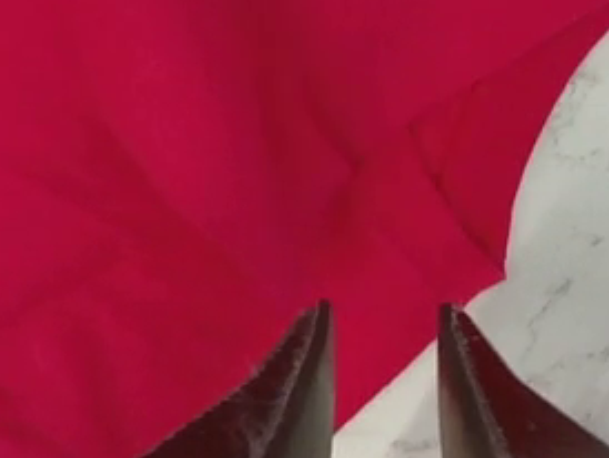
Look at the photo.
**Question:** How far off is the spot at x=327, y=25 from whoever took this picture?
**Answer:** 10.1 inches.

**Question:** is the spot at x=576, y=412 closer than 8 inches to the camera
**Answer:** No.

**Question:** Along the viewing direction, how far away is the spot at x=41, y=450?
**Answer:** 10.6 inches.

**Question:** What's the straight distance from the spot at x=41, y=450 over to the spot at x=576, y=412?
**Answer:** 7.1 inches.

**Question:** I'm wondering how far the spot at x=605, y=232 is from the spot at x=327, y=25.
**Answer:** 4.7 inches.

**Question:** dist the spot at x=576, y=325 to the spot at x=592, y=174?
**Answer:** 2.1 inches.

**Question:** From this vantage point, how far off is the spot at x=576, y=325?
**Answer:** 11.7 inches.

